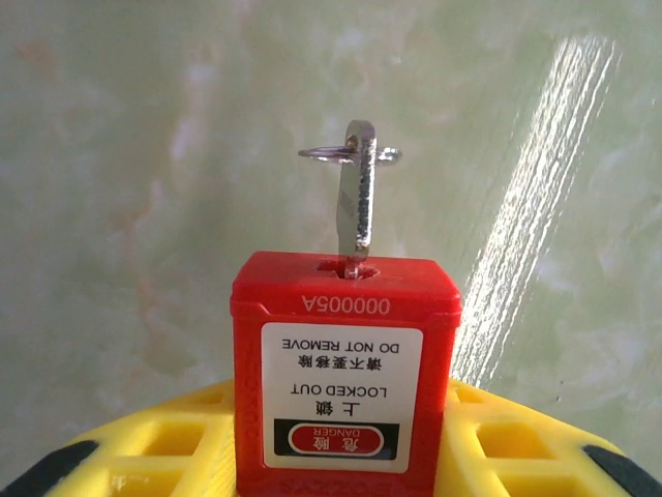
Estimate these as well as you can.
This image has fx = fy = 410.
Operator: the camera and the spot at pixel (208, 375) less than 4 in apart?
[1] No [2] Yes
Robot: [1] No
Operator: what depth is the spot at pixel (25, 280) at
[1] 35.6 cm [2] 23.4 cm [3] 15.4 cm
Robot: [3] 15.4 cm
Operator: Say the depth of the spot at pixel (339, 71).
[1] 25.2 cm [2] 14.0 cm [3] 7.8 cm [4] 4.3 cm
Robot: [2] 14.0 cm
